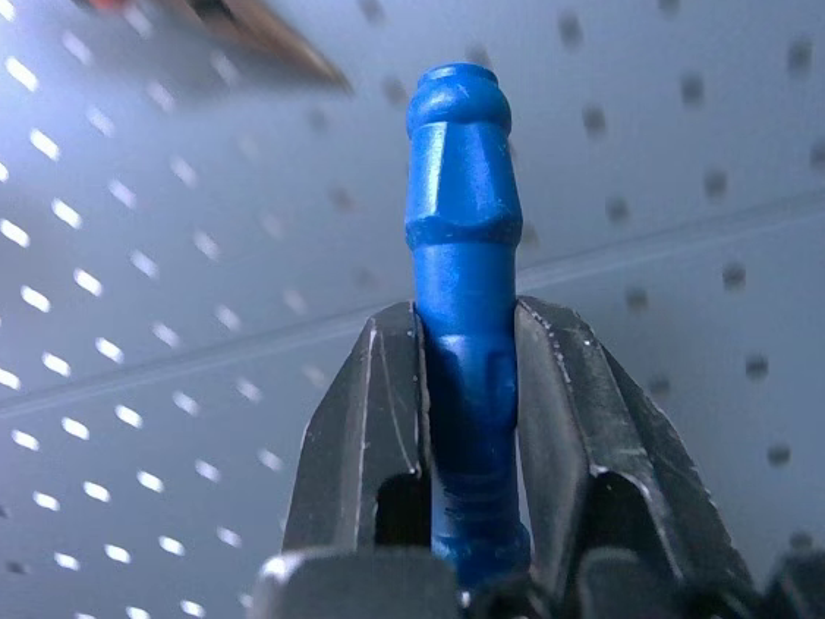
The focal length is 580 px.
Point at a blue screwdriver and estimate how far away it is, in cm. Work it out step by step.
Location: (460, 207)
Opposite edges: (460, 63), (471, 585)
Size in pixels = sqrt((471 - 460)^2 + (585 - 63)^2) = 522 px
Physical size: about 8.7 cm
Distance = focal length * physical size / size in pixels = 580 * 8.7 / 522 = 9.7 cm
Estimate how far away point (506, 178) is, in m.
0.10
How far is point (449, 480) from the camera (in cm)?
9.1
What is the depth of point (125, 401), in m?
0.18
